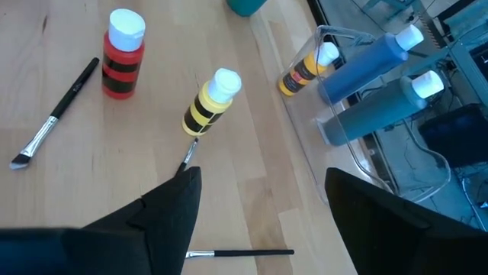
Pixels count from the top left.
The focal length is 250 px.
<question>With axes x right, y forward, z up, give the vector in inches that goes from the camera to the paintbrush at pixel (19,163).</question>
<answer>-7.3, 8.1, -0.9</answer>
